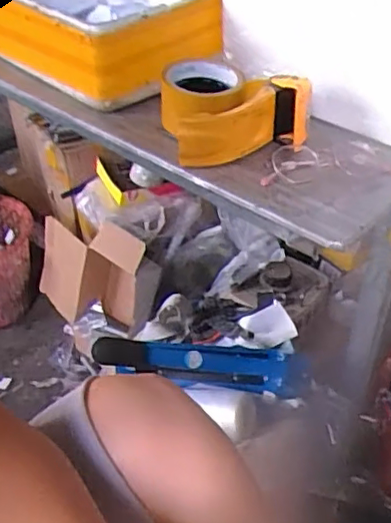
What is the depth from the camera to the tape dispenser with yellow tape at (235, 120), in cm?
67.7
